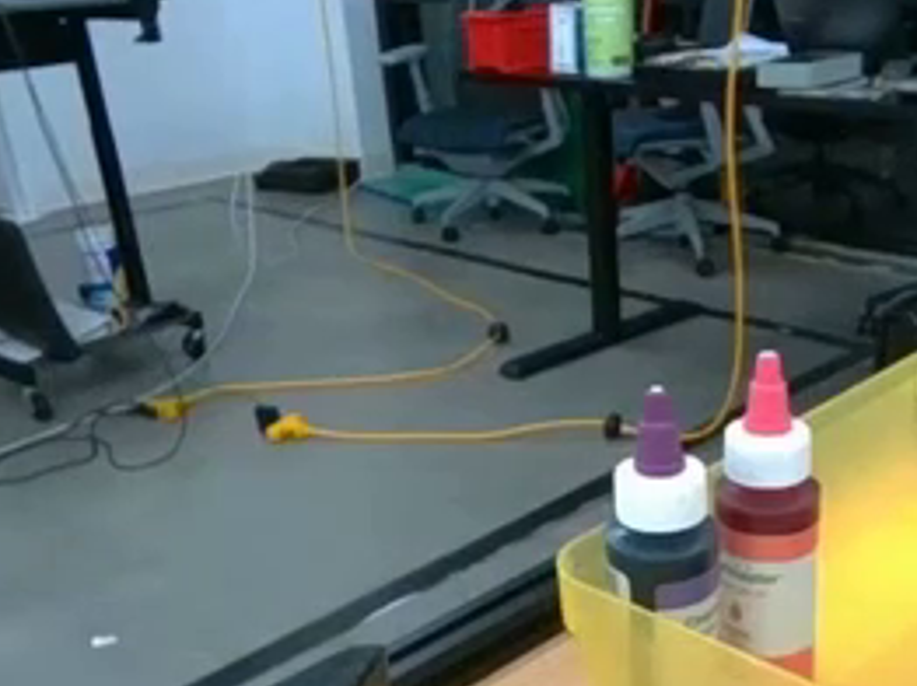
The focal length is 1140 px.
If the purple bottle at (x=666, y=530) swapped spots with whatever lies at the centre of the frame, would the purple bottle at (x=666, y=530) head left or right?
left

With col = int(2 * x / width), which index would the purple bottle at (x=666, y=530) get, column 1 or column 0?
column 1

